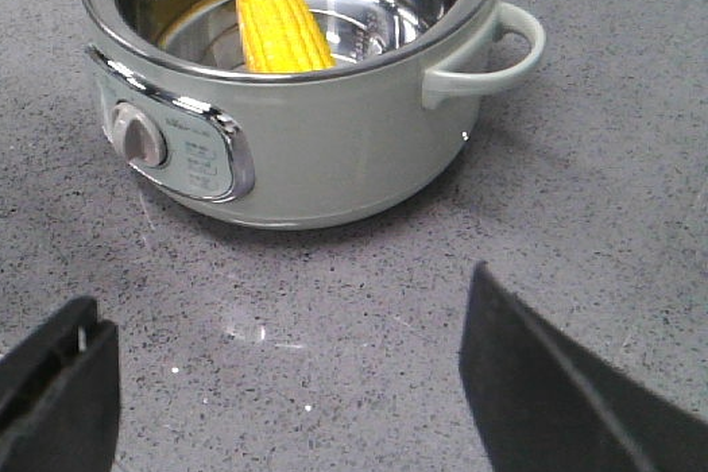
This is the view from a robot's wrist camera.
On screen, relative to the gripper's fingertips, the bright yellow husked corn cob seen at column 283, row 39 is higher.
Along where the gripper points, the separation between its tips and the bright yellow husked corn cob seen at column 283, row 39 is 299 millimeters.
